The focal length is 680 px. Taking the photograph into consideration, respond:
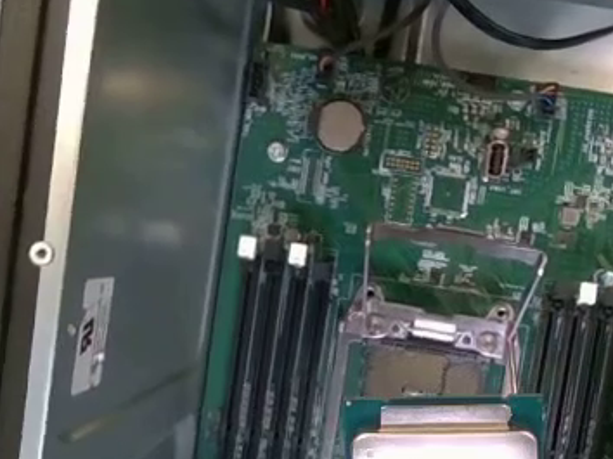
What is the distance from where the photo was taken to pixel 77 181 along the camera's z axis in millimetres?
144

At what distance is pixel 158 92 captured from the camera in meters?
0.202

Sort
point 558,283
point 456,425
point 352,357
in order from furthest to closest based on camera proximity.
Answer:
point 352,357
point 558,283
point 456,425

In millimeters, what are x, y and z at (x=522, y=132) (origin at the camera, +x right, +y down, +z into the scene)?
(89, -40, 276)

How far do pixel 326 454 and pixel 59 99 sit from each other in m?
0.194

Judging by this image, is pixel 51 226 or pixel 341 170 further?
pixel 341 170

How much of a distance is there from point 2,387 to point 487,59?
0.748 ft

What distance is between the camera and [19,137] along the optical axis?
0.143 metres

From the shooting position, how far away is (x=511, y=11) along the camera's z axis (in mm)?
287

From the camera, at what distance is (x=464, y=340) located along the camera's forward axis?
27.1 cm

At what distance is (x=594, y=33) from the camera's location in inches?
9.27

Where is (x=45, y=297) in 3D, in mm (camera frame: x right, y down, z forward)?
(-52, 14, 143)

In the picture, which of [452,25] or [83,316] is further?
[452,25]

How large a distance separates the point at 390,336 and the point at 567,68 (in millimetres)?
138

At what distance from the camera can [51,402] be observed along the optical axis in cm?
14.5

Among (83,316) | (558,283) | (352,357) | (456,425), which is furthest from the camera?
(352,357)

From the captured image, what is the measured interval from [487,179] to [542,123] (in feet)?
0.106

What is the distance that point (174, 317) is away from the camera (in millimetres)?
250

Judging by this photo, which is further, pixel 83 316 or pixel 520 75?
pixel 520 75

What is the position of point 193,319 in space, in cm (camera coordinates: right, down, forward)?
(-4.3, 3.5, 27.1)

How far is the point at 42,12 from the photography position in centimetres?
14.3

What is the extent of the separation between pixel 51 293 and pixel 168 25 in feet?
0.299

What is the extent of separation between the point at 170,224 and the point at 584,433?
0.184m
